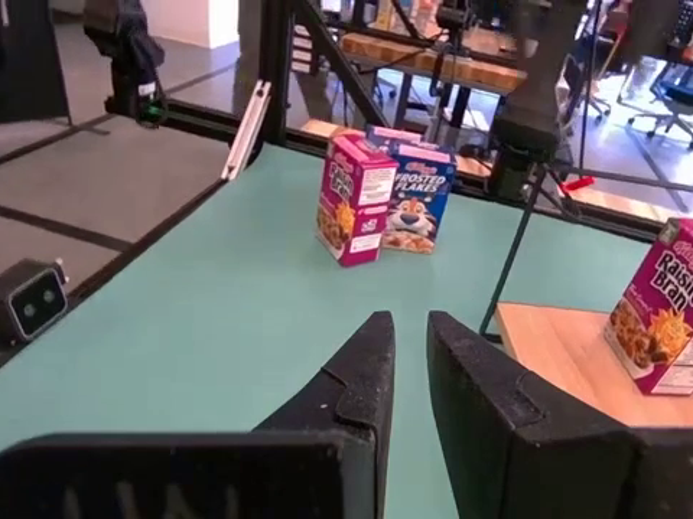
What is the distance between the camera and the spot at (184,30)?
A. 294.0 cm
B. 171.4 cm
A
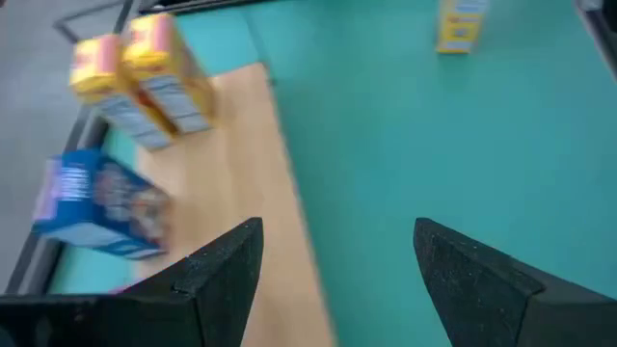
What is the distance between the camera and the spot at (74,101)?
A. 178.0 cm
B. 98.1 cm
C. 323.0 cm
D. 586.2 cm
A
